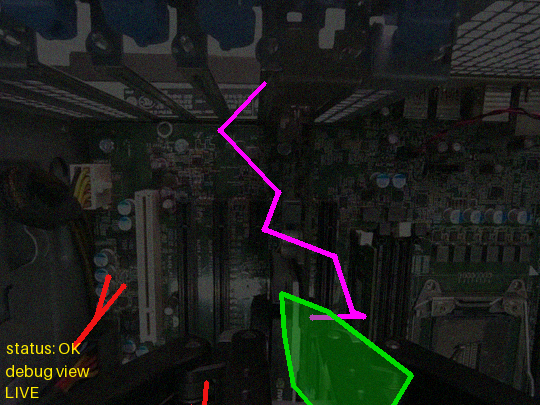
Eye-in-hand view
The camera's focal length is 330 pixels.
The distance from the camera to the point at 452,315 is twenty-one centimetres.
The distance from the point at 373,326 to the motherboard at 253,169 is twelve centimetres.
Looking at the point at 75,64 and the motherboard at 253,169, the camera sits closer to the point at 75,64.
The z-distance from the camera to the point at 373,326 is twenty centimetres.
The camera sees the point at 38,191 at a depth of fourteen centimetres.
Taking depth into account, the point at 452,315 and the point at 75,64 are twenty-three centimetres apart.
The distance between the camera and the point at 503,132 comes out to seventeen centimetres.
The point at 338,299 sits twenty centimetres from the camera.
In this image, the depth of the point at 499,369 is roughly twenty-one centimetres.
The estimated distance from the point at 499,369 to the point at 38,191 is twenty-eight centimetres.
